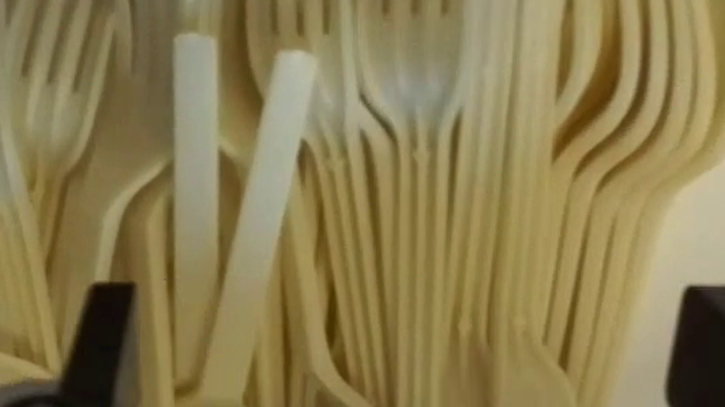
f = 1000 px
How much distance separates the camera from the forks seen at <419, 123>?
=> ~8.9 in
Please estimate how far the spot at pixel <714, 262> lies from the forks seen at <419, 123>.
=> ~3.6 in
Report the depth value at the spot at pixel <120, 223>.
=> ~9.5 in
Which is the closer of the two, the spot at pixel <714, 262> or the spot at pixel <158, 106>?
=> the spot at pixel <158, 106>
how far apart the spot at pixel <120, 223> and the spot at pixel <158, 106>
=> ~1.3 in
